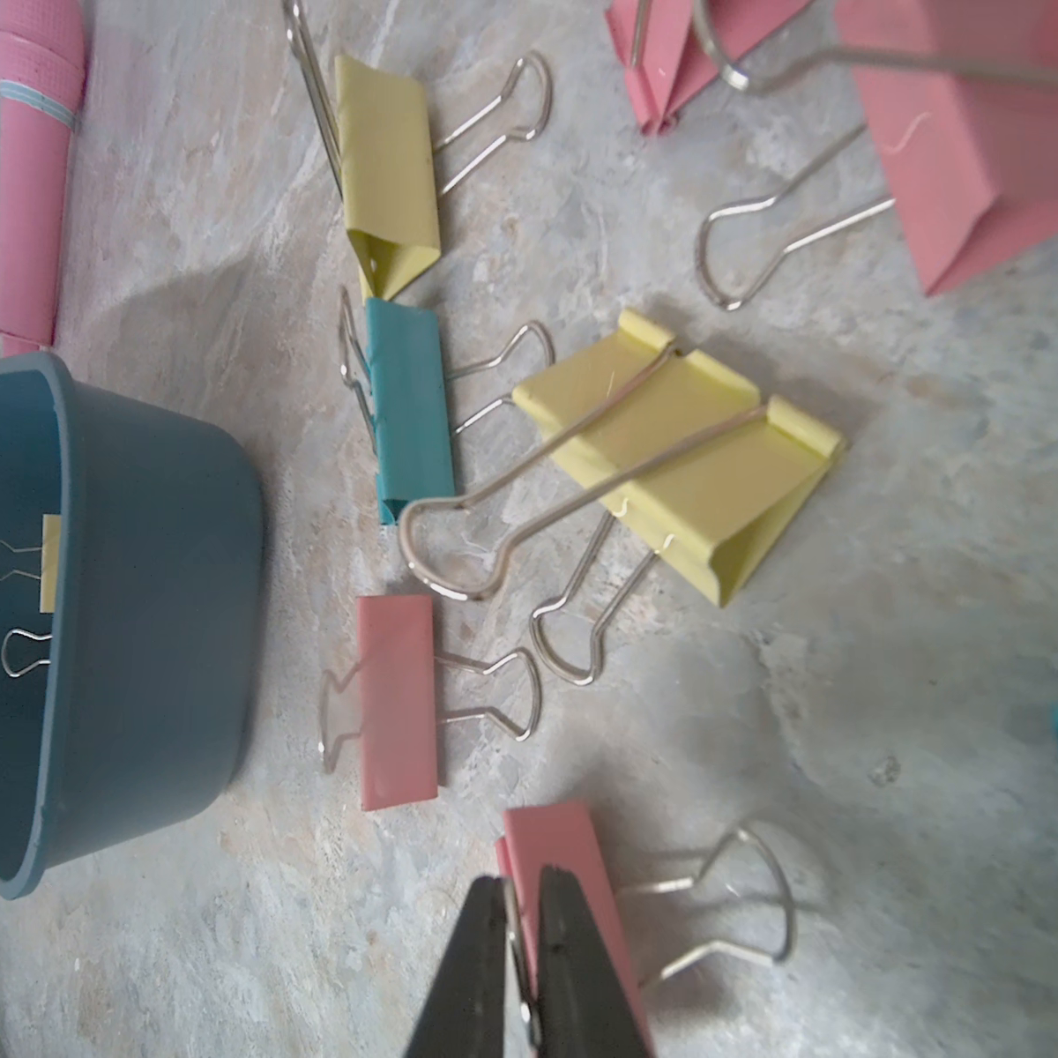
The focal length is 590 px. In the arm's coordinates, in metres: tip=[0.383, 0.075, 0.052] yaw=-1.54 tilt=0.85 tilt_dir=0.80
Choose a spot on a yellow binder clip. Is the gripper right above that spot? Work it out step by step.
Yellow binder clip: pixel (378, 145)
Spot straight below the gripper: (635, 837)
Error right in the image ≈ -0.059 m
Error up in the image ≈ 0.160 m
Image right, in the arm's axes = (cos(yaw), sin(yaw)) = (cos(-1.54), sin(-1.54)) = (0.031, -1.000)
Image up, in the arm's axes = (-sin(yaw), cos(yaw)) = (1.000, 0.031)
Move = error right × image right + error up × image up = -0.059 × (0.031, -1.000) + 0.160 × (1.000, 0.031) = (0.158, 0.064) m
Target = tip + move = (0.383, 0.075) + (0.158, 0.064) = (0.541, 0.139) m
Distance to move = √(0.158² + 0.064²) = 0.170 m
Lined up (within 0.02 m)? 0.170 ≥ 0.02, so no
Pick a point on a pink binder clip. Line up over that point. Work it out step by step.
Pink binder clip: pixel (396, 663)
Spot straight below the gripper: (635, 837)
Error right in the image ≈ -0.061 m
Error up in the image ≈ 0.032 m
Image right, in the arm's axes = (cos(yaw), sin(yaw)) = (cos(-1.54), sin(-1.54)) = (0.031, -1.000)
Image up, in the arm's axes = (-sin(yaw), cos(yaw)) = (1.000, 0.031)
Move = error right × image right + error up × image up = -0.061 × (0.031, -1.000) + 0.032 × (1.000, 0.031) = (0.030, 0.062) m
Target = tip + move = (0.383, 0.075) + (0.030, 0.062) = (0.413, 0.137) m
Distance to move = √(0.030² + 0.062²) = 0.069 m
Lined up before the move (within 0.02 m)? 0.069 ≥ 0.02, so no
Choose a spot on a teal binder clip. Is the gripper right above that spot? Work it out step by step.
Teal binder clip: pixel (401, 368)
Spot straight below the gripper: (635, 837)
Error right in the image ≈ -0.056 m
Error up in the image ≈ 0.104 m
Image right, in the arm's axes = (cos(yaw), sin(yaw)) = (cos(-1.54), sin(-1.54)) = (0.031, -1.000)
Image up, in the arm's axes = (-sin(yaw), cos(yaw)) = (1.000, 0.031)
Move = error right × image right + error up × image up = -0.056 × (0.031, -1.000) + 0.104 × (1.000, 0.031) = (0.102, 0.059) m
Target = tip + move = (0.383, 0.075) + (0.102, 0.059) = (0.485, 0.134) m
Distance to move = √(0.102² + 0.059²) = 0.118 m
Lined up (within 0.02 m)? 0.118 ≥ 0.02, so no
